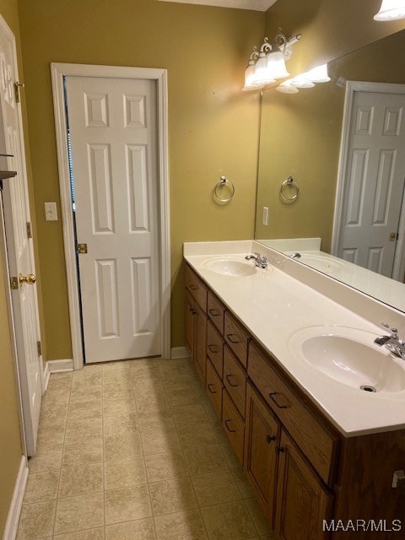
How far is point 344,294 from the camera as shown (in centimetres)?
194

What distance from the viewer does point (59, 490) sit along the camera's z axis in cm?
191

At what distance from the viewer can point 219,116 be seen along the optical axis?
111 inches

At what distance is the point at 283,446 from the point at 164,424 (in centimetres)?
116

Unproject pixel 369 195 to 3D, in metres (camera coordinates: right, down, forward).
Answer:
(0.73, -0.33, 1.77)

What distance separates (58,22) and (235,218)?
5.52ft

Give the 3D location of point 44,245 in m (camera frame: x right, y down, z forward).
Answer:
(-1.07, -0.16, 2.75)

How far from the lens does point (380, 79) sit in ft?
5.45

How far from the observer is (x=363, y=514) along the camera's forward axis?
1.12 meters

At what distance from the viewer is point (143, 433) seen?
232 cm

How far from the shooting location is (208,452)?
2166mm

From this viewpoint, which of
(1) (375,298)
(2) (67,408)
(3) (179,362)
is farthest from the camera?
(3) (179,362)

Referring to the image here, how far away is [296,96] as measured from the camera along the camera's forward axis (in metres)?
2.41

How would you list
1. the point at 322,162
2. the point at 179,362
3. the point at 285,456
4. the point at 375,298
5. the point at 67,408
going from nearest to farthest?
the point at 285,456 → the point at 375,298 → the point at 322,162 → the point at 67,408 → the point at 179,362

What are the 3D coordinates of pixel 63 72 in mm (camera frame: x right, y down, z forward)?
(-864, -1231, 2520)

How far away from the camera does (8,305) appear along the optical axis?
1807 mm

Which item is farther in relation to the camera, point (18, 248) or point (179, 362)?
point (179, 362)

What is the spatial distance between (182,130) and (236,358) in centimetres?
166

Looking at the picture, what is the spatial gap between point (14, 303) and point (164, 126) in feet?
5.01

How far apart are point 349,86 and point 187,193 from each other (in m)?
1.32

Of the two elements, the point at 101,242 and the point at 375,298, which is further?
the point at 101,242

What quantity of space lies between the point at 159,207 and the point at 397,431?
219 cm
